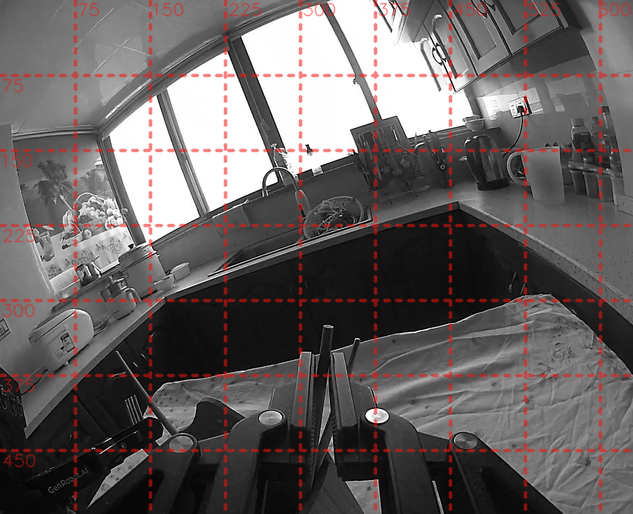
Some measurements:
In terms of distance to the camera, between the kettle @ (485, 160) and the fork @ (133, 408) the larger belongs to the kettle.
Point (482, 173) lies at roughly 1.00 m from the camera.
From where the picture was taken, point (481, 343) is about 0.35 m away.
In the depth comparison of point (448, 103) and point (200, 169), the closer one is point (448, 103).
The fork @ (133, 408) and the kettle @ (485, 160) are 1.26 m apart.
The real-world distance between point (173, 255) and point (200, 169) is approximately 0.65 m.
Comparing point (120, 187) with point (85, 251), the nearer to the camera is point (85, 251).
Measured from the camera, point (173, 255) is 1.93 m away.
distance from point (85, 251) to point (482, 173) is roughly 2.32 m
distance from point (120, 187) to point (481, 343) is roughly 2.56 m
